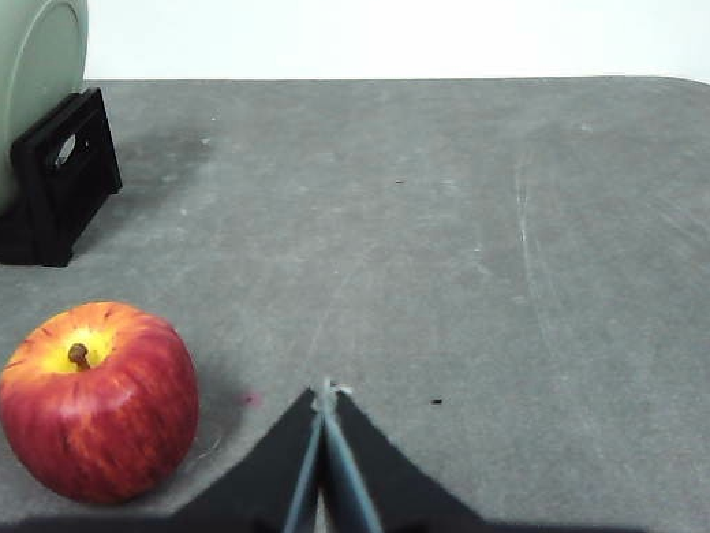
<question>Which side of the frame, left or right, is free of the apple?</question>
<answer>right</answer>
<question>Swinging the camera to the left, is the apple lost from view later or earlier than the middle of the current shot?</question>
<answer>later</answer>
